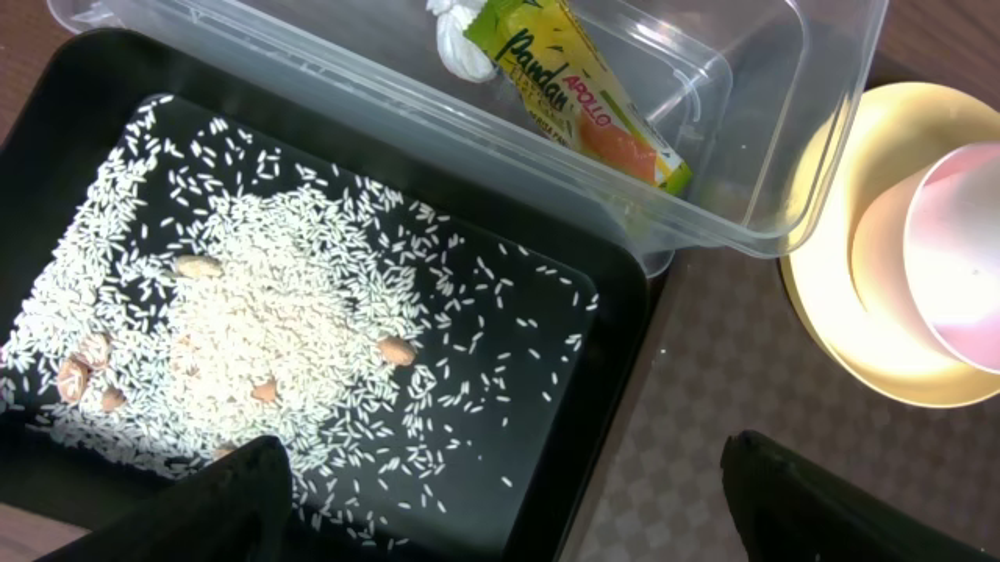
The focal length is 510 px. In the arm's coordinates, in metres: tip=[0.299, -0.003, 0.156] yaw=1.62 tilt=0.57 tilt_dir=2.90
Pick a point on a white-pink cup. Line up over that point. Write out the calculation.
White-pink cup: pixel (925, 250)
Spot straight below the gripper: (440, 376)
Error right in the image ≈ 0.270 m
Error up in the image ≈ 0.070 m
Image right, in the arm's axes = (cos(yaw), sin(yaw)) = (cos(1.62), sin(1.62)) = (-0.049, 0.999)
Image up, in the arm's axes = (-sin(yaw), cos(yaw)) = (-0.999, -0.049)
Move = error right × image right + error up × image up = 0.270 × (-0.049, 0.999) + 0.070 × (-0.999, -0.049) = (-0.083, 0.266) m
New position = tip + move = (0.299, -0.003) + (-0.083, 0.266) = (0.216, 0.263) m
Distance to move = √((-0.083)² + 0.266²) = 0.279 m
Already lined up (within 0.02 m)? 0.279 ≥ 0.02, so no
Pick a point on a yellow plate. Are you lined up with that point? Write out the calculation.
Yellow plate: pixel (917, 119)
Spot straight below the gripper: (440, 376)
Error right in the image ≈ 0.286 m
Error up in the image ≈ 0.153 m
Image right, in the arm's axes = (cos(yaw), sin(yaw)) = (cos(1.62), sin(1.62)) = (-0.049, 0.999)
Image up, in the arm's axes = (-sin(yaw), cos(yaw)) = (-0.999, -0.049)
Move = error right × image right + error up × image up = 0.286 × (-0.049, 0.999) + 0.153 × (-0.999, -0.049) = (-0.167, 0.278) m
New position = tip + move = (0.299, -0.003) + (-0.167, 0.278) = (0.132, 0.275) m
Distance to move = √((-0.167)² + 0.278²) = 0.324 m
Lined up (within 0.02 m)? 0.324 ≥ 0.02, so no
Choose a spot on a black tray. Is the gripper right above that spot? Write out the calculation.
Black tray: pixel (113, 67)
Spot straight below the gripper: (440, 376)
Error right in the image ≈ -0.147 m
Error up in the image ≈ 0.136 m
Image right, in the arm's axes = (cos(yaw), sin(yaw)) = (cos(1.62), sin(1.62)) = (-0.049, 0.999)
Image up, in the arm's axes = (-sin(yaw), cos(yaw)) = (-0.999, -0.049)
Move = error right × image right + error up × image up = -0.147 × (-0.049, 0.999) + 0.136 × (-0.999, -0.049) = (-0.129, -0.154) m
New position = tip + move = (0.299, -0.003) + (-0.129, -0.154) = (0.170, -0.157) m
Distance to move = √((-0.129)² + (-0.154)²) = 0.201 m
Lined up (within 0.02 m)? 0.201 ≥ 0.02, so no
